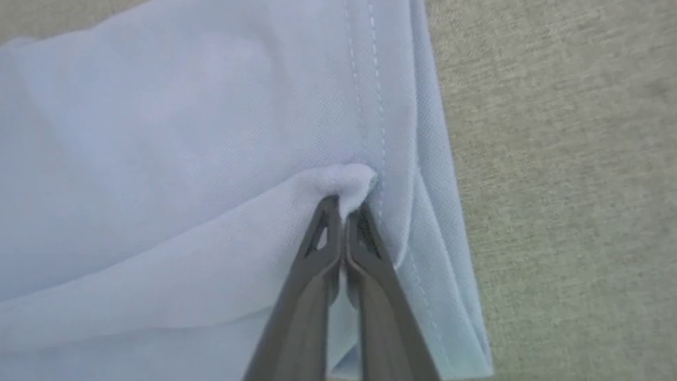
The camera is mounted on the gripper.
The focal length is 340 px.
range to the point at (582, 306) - 98 millimetres
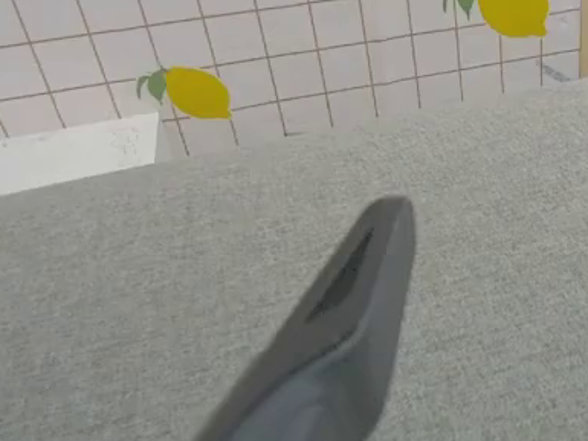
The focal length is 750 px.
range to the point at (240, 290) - 233 millimetres
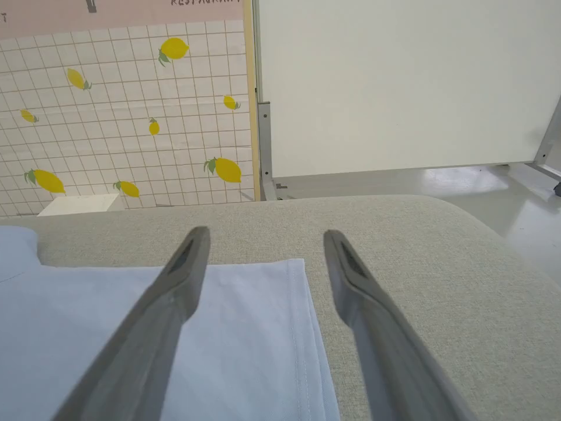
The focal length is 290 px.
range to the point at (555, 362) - 246 millimetres
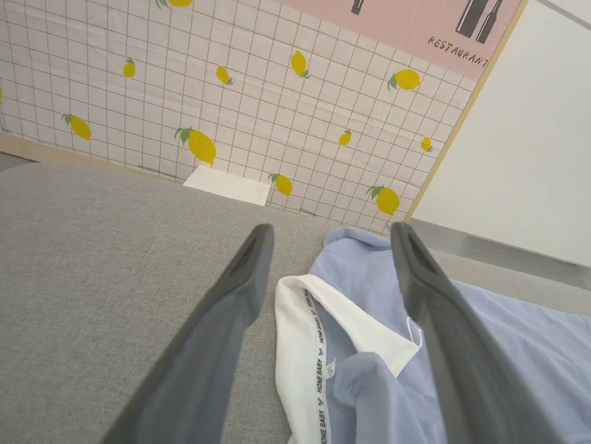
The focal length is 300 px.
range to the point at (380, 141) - 862 millimetres
